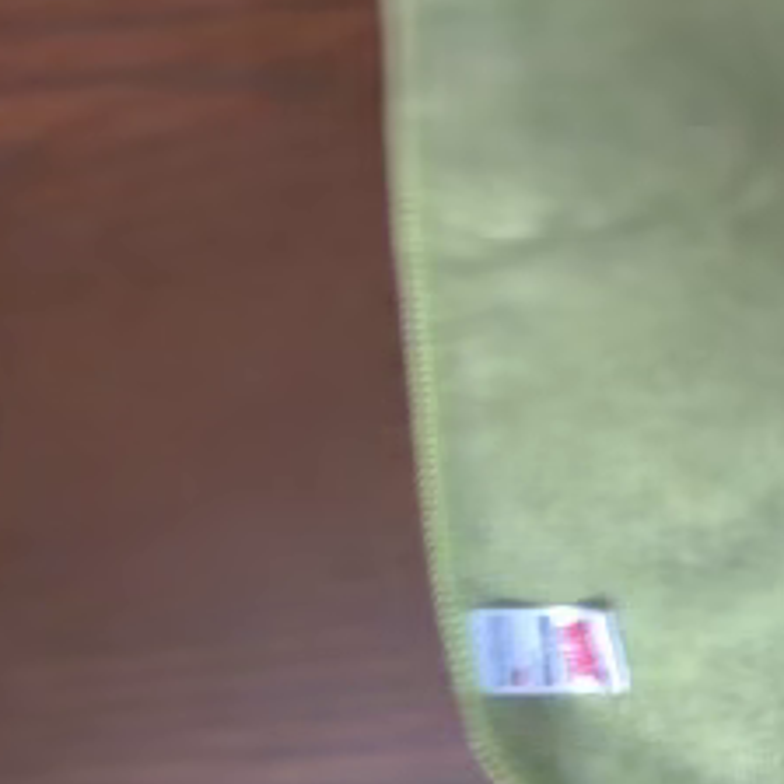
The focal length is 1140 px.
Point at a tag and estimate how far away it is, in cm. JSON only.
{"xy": [544, 649], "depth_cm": 28.0}
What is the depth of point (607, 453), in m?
0.278
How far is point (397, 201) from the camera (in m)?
0.281
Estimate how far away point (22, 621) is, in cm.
29.4
